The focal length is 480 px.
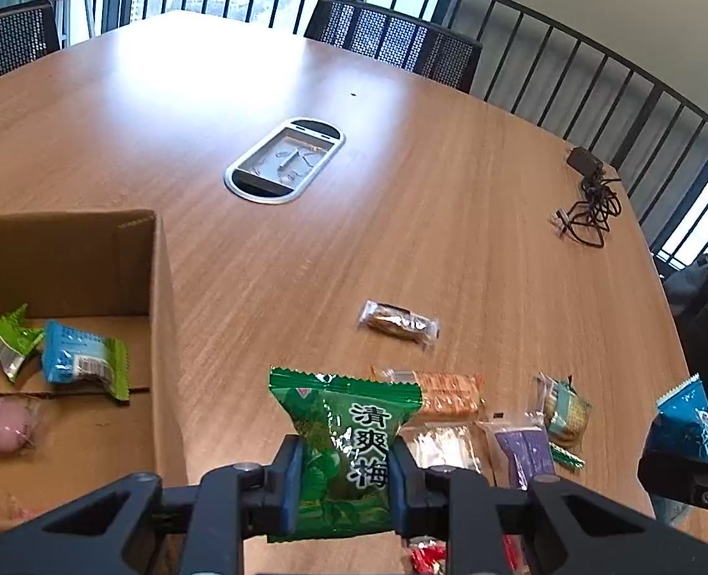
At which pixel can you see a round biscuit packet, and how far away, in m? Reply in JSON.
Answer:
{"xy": [566, 408], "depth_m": 0.380}

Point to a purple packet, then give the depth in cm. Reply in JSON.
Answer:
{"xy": [526, 449], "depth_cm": 32.4}

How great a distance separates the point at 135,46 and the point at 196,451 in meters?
0.860

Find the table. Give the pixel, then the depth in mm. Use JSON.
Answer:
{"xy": [414, 213], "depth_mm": 576}

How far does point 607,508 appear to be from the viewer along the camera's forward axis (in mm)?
75

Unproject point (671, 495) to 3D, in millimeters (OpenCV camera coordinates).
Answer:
(121, 75, 138)

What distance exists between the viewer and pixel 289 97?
0.743 meters

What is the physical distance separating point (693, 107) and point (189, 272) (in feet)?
6.379

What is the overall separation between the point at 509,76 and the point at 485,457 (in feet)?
5.702

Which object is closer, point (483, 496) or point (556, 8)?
point (483, 496)

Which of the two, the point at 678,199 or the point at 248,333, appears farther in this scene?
the point at 678,199

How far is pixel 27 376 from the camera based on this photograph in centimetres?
27.2

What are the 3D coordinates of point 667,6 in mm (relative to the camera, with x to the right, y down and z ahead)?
(1217, -1141, 1318)

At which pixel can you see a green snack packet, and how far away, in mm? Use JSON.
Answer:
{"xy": [340, 449], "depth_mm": 139}

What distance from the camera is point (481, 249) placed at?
557 mm

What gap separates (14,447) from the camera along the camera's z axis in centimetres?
22.2

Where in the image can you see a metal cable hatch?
(285,161)

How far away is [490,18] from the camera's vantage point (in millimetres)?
1565

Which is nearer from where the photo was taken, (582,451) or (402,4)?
(582,451)

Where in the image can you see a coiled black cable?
(589, 208)

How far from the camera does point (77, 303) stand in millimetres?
317

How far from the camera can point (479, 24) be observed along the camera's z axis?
62.85 inches

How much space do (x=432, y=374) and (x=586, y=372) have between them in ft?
0.679
